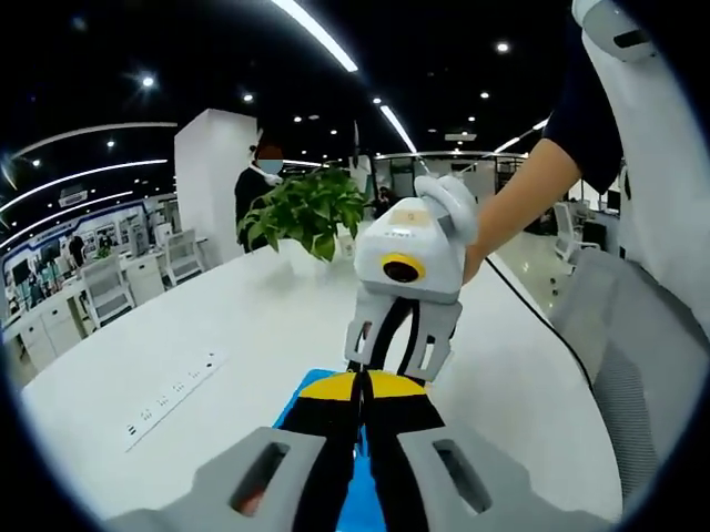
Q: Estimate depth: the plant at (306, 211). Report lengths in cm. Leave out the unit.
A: 59.5
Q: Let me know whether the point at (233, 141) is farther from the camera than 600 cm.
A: no
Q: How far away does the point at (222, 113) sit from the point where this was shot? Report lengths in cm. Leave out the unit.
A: 233.8
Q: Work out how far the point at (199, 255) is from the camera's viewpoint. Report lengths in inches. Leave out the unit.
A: 90.6
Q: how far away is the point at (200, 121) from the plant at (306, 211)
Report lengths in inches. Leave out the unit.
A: 126.0
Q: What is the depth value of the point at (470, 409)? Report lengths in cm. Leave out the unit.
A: 21.5
